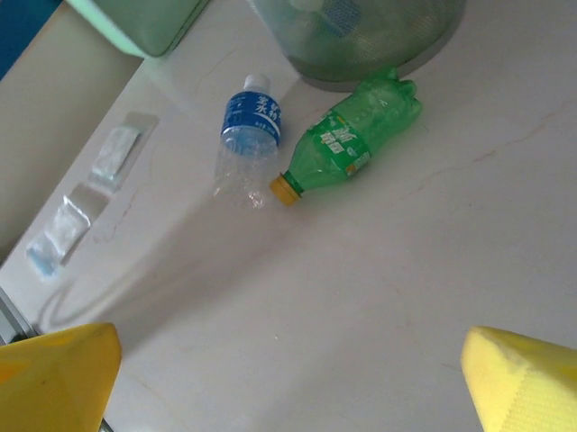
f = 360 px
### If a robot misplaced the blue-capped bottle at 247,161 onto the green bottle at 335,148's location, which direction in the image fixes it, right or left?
left

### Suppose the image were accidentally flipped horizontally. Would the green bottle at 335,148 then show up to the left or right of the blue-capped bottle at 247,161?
left

